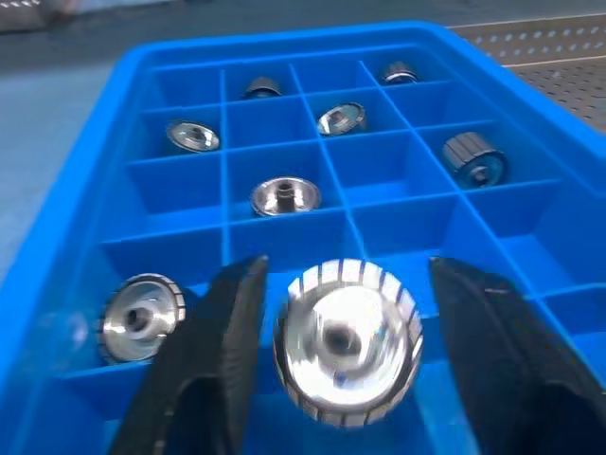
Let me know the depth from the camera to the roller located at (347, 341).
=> 9.3 centimetres.
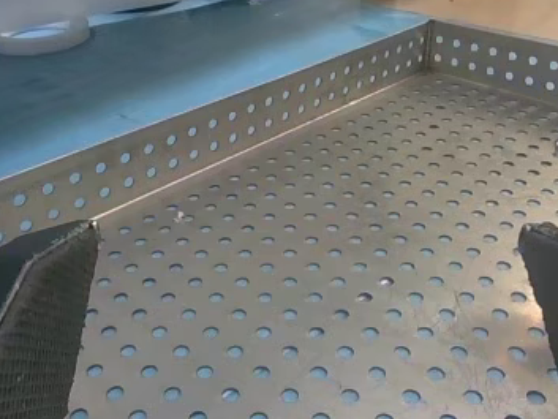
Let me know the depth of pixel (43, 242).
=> 8.6 centimetres.
